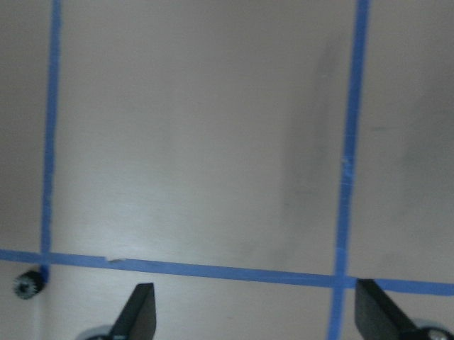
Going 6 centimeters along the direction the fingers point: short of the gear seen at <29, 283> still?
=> yes
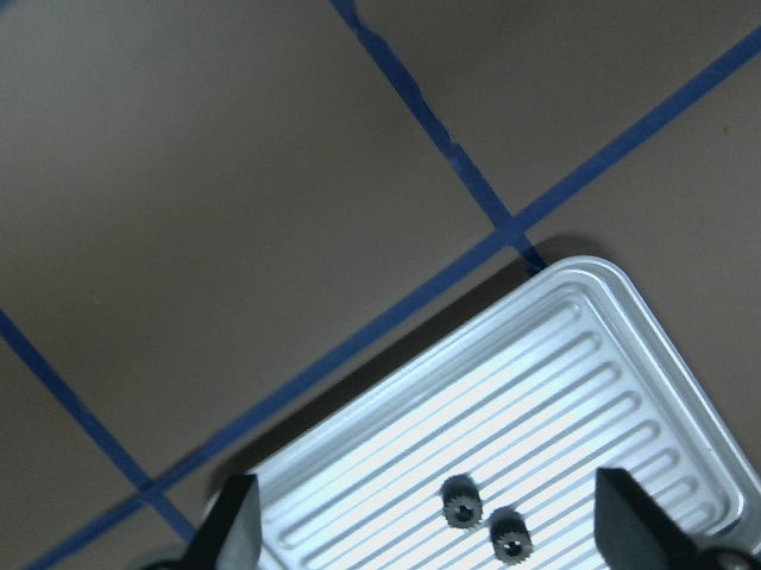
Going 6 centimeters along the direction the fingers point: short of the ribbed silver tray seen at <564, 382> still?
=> yes
